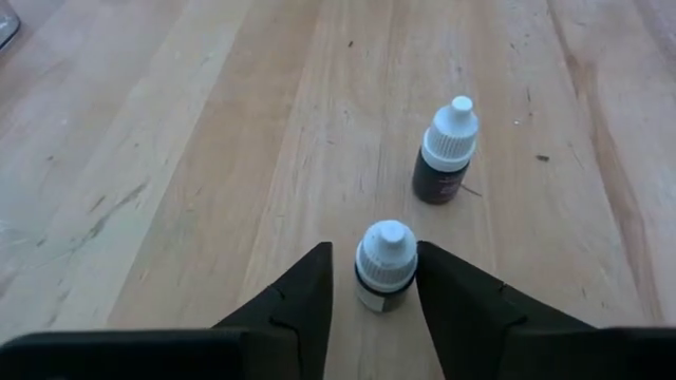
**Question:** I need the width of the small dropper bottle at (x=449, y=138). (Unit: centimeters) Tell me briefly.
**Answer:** Around 1.7 cm, I'd say.

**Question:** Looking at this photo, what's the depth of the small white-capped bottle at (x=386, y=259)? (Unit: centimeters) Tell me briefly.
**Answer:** 9.3 cm, roughly.

